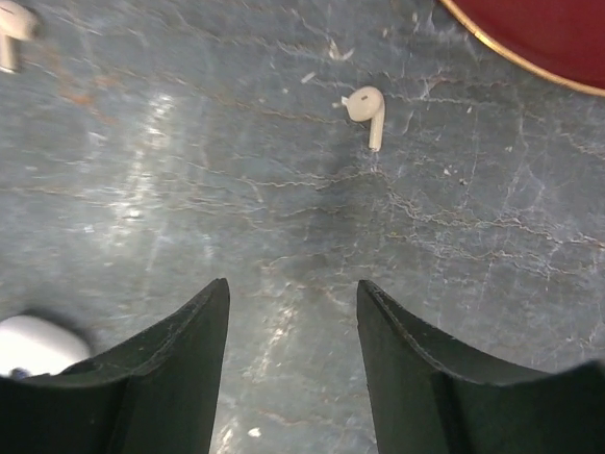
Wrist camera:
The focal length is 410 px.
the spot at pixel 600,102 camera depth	21.0 cm
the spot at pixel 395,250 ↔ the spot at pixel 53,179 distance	18.7 cm
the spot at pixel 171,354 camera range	8.2 cm
